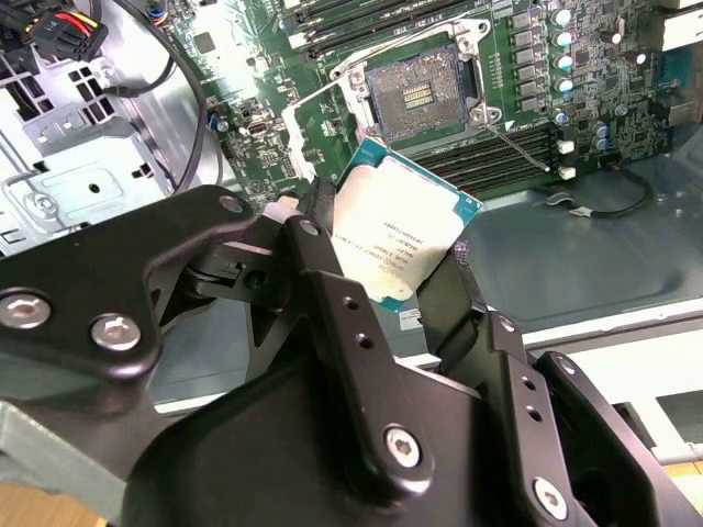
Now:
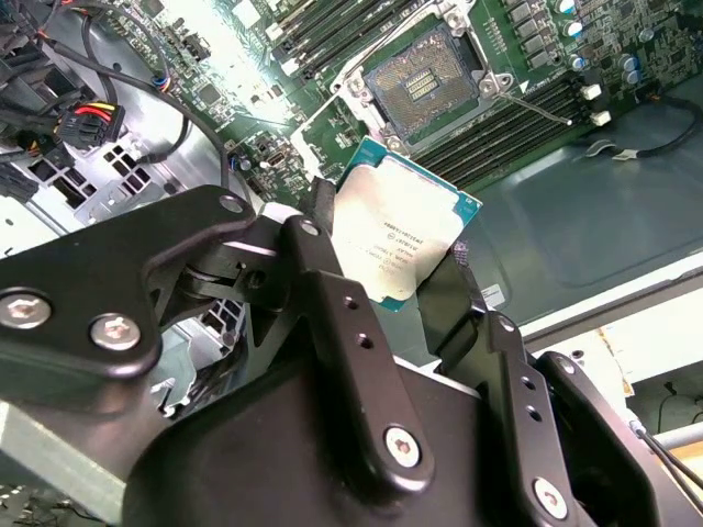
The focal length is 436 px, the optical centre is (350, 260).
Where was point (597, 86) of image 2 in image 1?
[571, 143]
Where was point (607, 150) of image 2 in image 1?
[566, 203]
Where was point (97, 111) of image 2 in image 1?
[77, 23]
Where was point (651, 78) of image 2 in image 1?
[615, 149]
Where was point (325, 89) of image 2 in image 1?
[325, 73]
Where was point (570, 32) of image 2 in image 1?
[561, 88]
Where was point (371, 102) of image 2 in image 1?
[366, 99]
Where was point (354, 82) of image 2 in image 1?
[355, 75]
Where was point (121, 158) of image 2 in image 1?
[87, 82]
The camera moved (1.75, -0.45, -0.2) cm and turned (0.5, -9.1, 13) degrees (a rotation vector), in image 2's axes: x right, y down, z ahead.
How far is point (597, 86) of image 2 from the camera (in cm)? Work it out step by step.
Match in image 1: (571, 143)
Lens distortion: small
With the camera's turn undone = (571, 143) rotated by (-0.5, 9.1, -13) degrees = (629, 77)
Parallax in x = 629 - 597 = 32 px
Pixels from centre = 629 - 350 = 279 px
Depth = (focal length · move right - pixels from centre · move ahead) / parallax = (436 · 1.75 - 279 · (-0.2)) / 32 = (763 - (-55.8)) / 32 = 818.8 / 32 = 25.6 cm
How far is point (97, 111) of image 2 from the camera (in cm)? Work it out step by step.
Match in image 1: (77, 23)
Lens distortion: small
With the camera's turn undone = (77, 23) rotated by (-0.5, 9.1, -13) degrees = (126, 102)
Parallax in x = 126 - 97 = 29 px
Pixels from centre = 126 - 350 = -224 px
Depth = (focal length · move right - pixels from centre · move ahead) / parallax = (436 · 1.75 - (-224) · (-0.2)) / 29 = (763 - 44.8) / 29 = 718.2 / 29 = 24.8 cm
